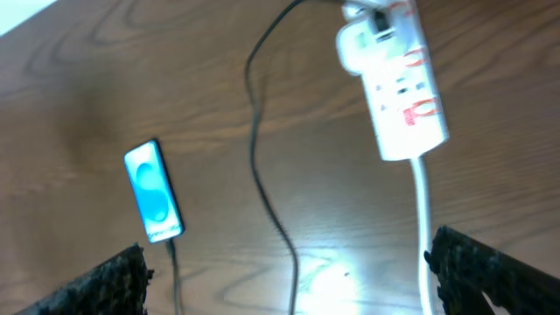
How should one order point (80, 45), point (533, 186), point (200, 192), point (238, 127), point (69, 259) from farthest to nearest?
point (69, 259) > point (80, 45) > point (200, 192) > point (238, 127) > point (533, 186)

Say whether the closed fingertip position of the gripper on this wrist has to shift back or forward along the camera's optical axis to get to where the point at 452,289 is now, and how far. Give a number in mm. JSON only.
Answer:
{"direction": "back", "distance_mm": 20}

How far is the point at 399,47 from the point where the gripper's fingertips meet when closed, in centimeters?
25.7

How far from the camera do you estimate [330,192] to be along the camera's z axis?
36.0 centimetres

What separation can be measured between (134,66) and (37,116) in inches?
11.18

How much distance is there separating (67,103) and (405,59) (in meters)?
0.593

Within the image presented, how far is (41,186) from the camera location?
58.5 cm

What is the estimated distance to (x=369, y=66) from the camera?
0.288 metres

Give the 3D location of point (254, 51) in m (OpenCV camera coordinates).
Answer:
(-0.032, -0.145, 0.392)

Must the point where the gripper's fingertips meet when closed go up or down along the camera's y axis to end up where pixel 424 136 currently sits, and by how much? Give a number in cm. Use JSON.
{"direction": "up", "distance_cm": 5.5}

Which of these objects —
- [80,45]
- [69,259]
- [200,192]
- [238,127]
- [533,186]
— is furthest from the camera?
[69,259]

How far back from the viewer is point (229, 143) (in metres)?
0.412

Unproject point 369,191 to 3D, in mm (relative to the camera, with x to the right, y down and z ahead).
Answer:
(111, 42, 342)

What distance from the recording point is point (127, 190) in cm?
49.3

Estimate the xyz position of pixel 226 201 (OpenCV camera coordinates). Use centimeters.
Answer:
(-7.5, 6.7, 41.9)

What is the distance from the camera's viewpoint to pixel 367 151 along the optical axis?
0.342 metres

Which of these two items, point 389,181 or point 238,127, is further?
point 238,127

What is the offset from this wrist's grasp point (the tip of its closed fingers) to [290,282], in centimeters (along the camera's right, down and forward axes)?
(1.9, 13.7, 29.1)

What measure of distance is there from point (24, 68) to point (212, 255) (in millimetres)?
568

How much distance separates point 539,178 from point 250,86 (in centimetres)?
34.2

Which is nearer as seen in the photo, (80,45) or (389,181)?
(389,181)

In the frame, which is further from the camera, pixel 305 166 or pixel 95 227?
pixel 95 227

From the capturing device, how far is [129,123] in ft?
1.589

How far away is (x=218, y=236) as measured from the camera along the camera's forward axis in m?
0.427

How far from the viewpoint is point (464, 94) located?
302 mm

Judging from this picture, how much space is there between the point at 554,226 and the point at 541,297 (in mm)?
318

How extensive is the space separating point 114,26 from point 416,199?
54.8 centimetres
